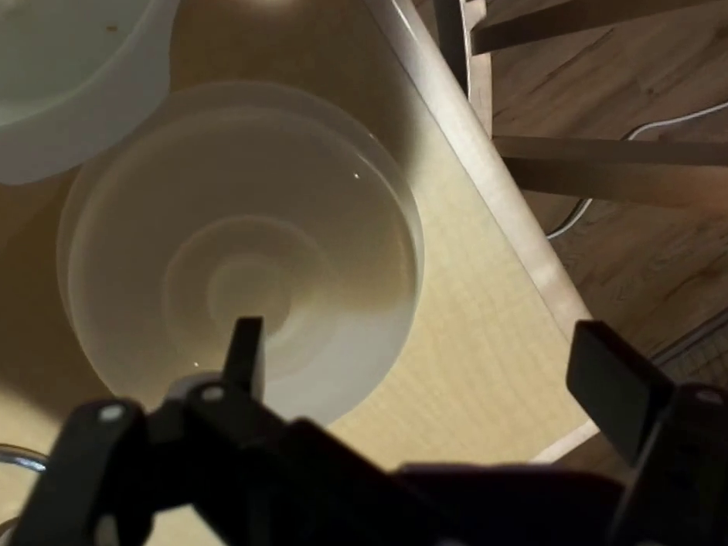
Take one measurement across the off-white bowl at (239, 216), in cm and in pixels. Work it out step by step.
Physical size ≈ 19.0 cm
Edge pixels: (60, 231), (421, 265)
Size in the image = √((421 - 60)² + (265 - 231)²) = 363 px
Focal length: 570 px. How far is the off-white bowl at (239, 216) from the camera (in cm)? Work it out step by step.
Distance = focal length · physical size / size in the image = 570 · 19.0 / 363 = 29.8 cm
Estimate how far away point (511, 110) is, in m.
1.125
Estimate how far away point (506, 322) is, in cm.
36.2
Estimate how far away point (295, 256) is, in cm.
29.2
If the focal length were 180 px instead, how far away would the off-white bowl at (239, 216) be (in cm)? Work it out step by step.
Distance = focal length · physical size / size in the image = 180 · 19.0 / 363 = 9.4 cm
